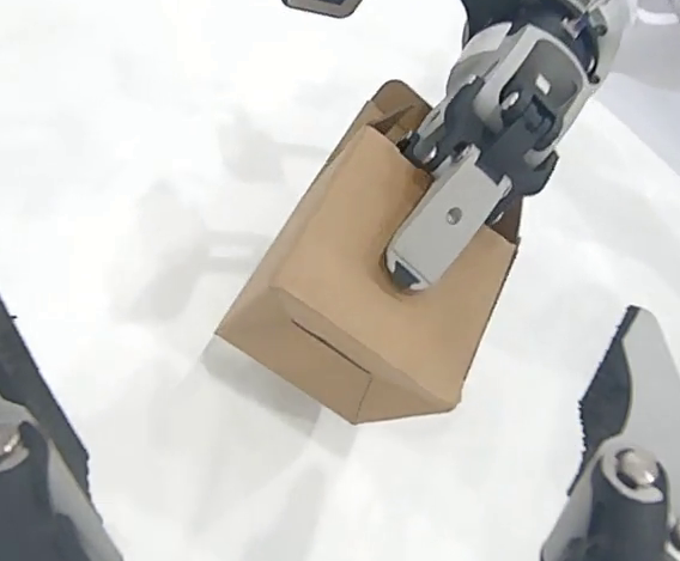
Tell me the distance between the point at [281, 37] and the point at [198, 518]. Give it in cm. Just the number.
33
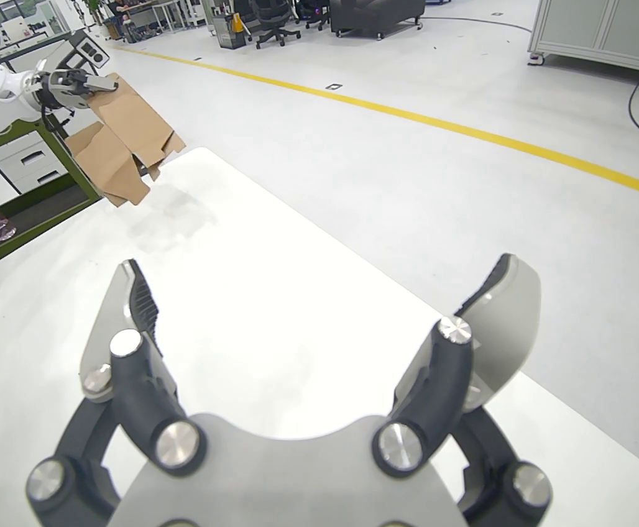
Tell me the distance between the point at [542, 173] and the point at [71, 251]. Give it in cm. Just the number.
181
